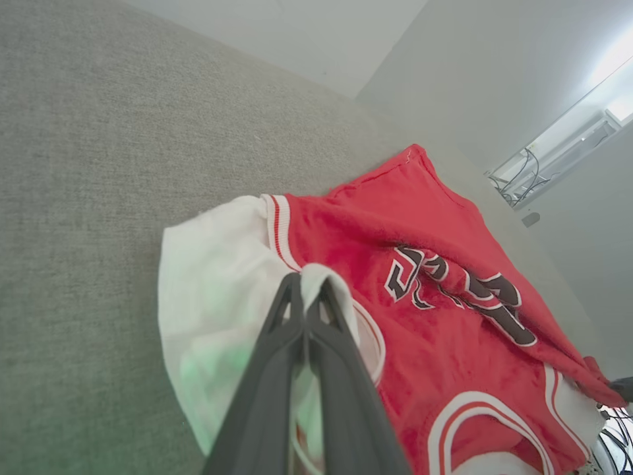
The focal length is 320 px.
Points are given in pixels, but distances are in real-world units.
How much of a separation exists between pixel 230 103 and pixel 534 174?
1.799 meters

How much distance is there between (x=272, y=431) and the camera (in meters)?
0.058

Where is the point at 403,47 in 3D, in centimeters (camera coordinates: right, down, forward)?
(18.6, -40.3, 67.7)

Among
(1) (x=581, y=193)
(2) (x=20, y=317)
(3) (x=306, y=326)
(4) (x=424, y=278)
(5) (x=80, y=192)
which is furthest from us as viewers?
(1) (x=581, y=193)

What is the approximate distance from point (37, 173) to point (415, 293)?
20.8 centimetres

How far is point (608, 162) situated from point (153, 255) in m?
1.585

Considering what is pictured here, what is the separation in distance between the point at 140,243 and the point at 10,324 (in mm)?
51

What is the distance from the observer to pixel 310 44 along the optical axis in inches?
21.38

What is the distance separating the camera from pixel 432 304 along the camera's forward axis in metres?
0.220

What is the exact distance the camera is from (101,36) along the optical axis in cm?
19.8

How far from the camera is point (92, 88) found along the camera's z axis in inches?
6.61

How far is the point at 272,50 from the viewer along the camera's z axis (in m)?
0.518

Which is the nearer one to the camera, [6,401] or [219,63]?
[6,401]

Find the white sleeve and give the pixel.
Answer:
[217,290]

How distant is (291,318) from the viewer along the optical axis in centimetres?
8.1

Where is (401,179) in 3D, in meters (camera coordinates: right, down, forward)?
(0.075, -0.051, 0.287)

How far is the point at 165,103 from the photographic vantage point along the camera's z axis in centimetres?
19.1

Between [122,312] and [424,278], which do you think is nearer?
[122,312]
